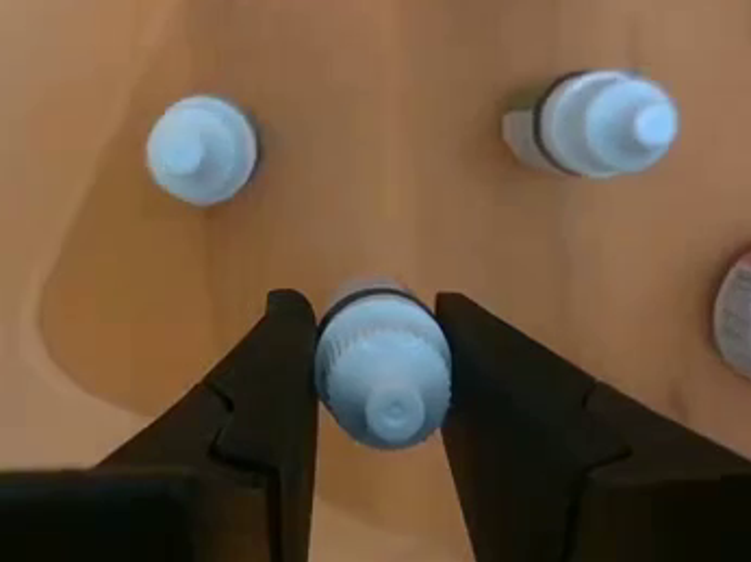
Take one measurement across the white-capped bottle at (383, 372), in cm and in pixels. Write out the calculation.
True size ≈ 2.1 cm
Opposite edges: (383, 289), (383, 448)
Apparent size = 448 − 289 = 159 px
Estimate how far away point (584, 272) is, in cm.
15.3
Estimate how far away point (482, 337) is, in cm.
8.8
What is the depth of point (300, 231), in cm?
15.3
